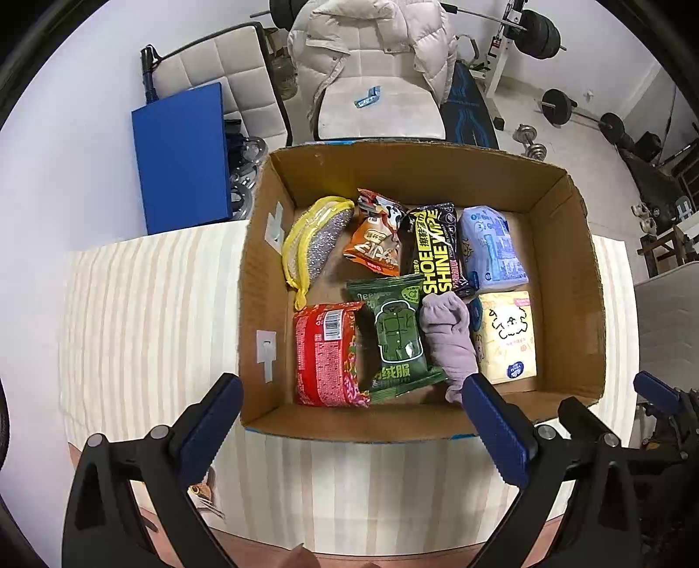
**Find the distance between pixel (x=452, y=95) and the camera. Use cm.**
107.2 cm

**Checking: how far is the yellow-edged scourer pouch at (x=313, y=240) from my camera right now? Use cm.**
28.0 cm

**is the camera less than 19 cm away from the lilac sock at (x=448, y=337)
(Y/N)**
N

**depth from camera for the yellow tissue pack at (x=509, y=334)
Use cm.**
24.0 cm

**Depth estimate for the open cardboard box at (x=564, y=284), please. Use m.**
0.245 m

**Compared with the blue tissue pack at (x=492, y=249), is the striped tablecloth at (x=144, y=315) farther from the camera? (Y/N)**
Y

